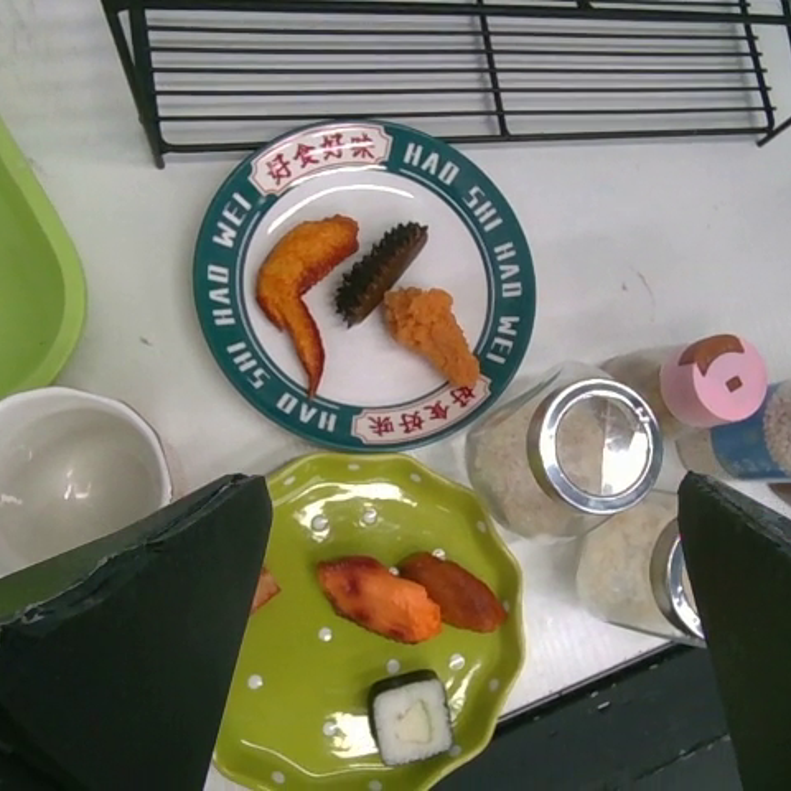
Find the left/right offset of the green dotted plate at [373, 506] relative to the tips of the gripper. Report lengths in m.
left by 0.060 m
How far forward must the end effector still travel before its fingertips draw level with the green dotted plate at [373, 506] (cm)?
13.9 cm
